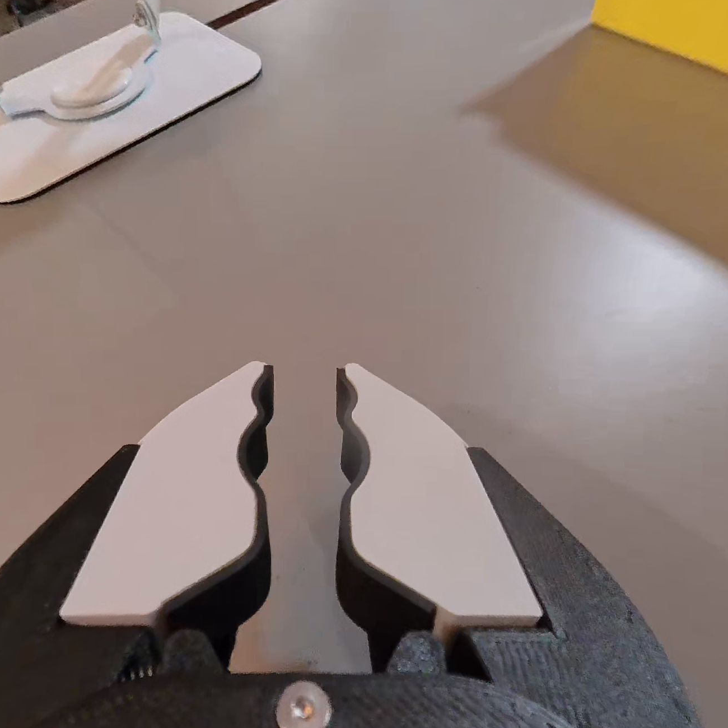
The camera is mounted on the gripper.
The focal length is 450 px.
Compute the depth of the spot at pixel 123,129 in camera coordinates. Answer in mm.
317 millimetres
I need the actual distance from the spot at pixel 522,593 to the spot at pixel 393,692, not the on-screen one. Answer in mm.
27 millimetres
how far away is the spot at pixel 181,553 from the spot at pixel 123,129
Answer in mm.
348 millimetres
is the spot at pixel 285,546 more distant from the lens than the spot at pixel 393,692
yes
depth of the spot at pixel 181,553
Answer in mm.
67 millimetres
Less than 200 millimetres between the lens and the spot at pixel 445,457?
yes
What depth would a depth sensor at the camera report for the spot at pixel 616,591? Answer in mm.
69 millimetres
